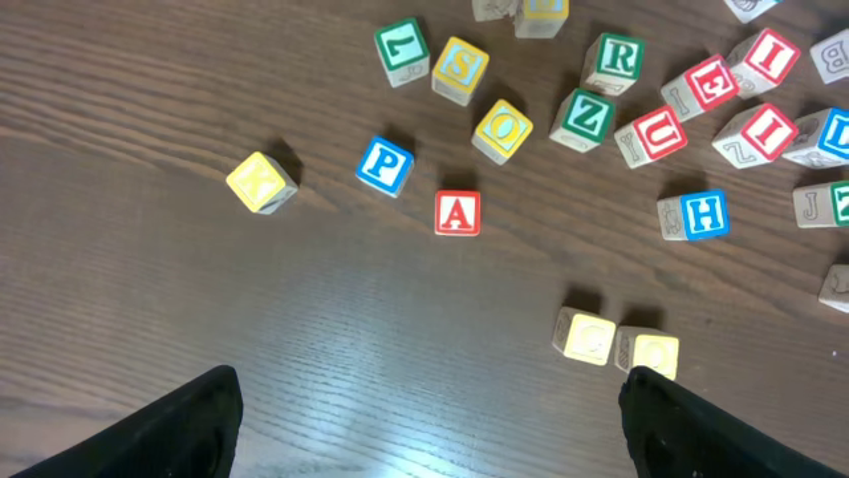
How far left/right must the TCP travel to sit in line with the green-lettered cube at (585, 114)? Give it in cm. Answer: Lining my fingers up with the green-lettered cube at (585, 114) takes a sideways move of 10.6 cm right.
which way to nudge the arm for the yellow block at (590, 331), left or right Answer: For alignment with the yellow block at (590, 331), the direction of travel is right.
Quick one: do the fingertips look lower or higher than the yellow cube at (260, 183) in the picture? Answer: The fingertips are lower in the picture.
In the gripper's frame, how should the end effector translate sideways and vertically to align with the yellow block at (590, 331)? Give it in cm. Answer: Aligning the claw with the yellow block at (590, 331) in the gripper frame takes 11.0 cm right and 11.0 cm down.
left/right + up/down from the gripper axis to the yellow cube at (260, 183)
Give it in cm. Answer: In the gripper's frame, pointing the fingers straight at the yellow cube at (260, 183) calls for a shift of 11.1 cm left and 2.1 cm down.
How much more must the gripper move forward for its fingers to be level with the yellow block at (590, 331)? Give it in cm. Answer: In the gripper's forward direction, the gap from the tips to the yellow block at (590, 331) measures 16.1 cm.
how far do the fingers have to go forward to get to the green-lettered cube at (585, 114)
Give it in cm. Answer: Moving straight along its axis, the tool tip reaches the level of the green-lettered cube at (585, 114) after 22.5 cm.
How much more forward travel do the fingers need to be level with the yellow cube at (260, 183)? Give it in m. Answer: Measured along the approach axis, the fingertips are short of the yellow cube at (260, 183) by 0.202 m.
